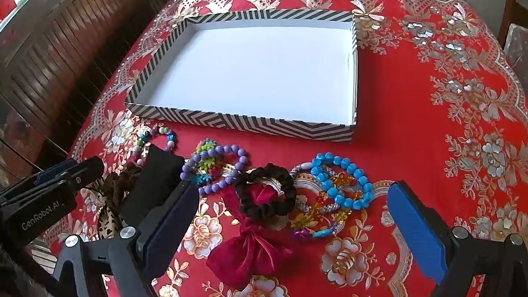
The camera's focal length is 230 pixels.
Looking at the picture, would you say the black scrunchie is left or right of the red floral cloth at (445, 121)?
Answer:
left
Is the width of the black scrunchie larger than 0.96 in? (yes/no)
Answer:
yes
The dark red velvet bow stays put; if you carried the red floral cloth at (445, 121) there, would you move it right or left across the image?
Answer:
left
Within the camera frame, is the dark red velvet bow situated up or down from the red floral cloth at (445, 121)?
Answer:
down
which way does the red floral cloth at (445, 121) move in the image to get to the black scrunchie, up or down?
Answer:
down
